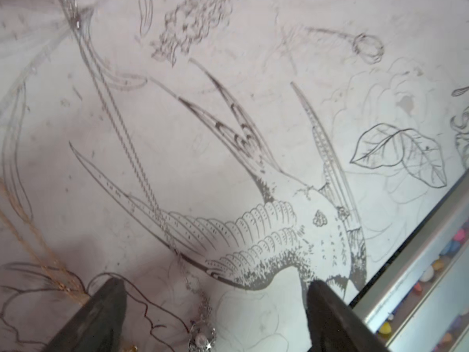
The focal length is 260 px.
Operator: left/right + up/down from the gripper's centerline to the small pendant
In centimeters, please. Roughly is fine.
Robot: The move is 1 centimetre to the left and 5 centimetres down.
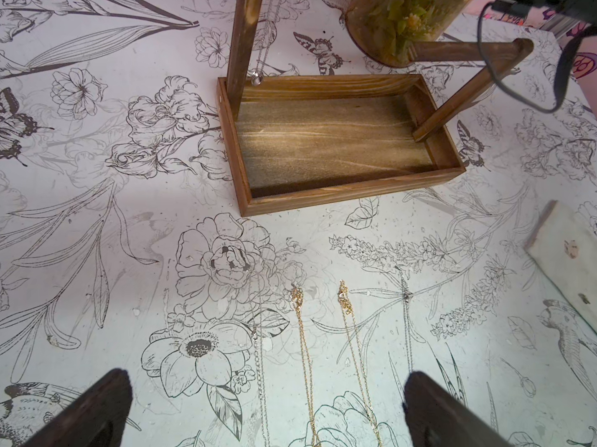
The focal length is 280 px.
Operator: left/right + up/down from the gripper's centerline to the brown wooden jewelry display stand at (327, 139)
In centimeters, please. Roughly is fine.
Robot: The move is 8 centimetres to the right and 2 centimetres up.
